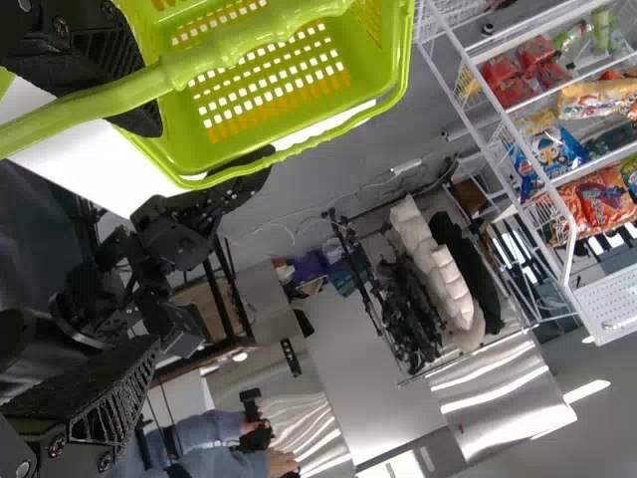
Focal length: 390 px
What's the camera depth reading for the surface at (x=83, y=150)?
0.62 m
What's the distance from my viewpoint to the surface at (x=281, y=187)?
2.75 m
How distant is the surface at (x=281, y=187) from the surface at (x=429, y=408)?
3.48 m
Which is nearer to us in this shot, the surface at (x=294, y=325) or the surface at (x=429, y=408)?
The surface at (x=294, y=325)
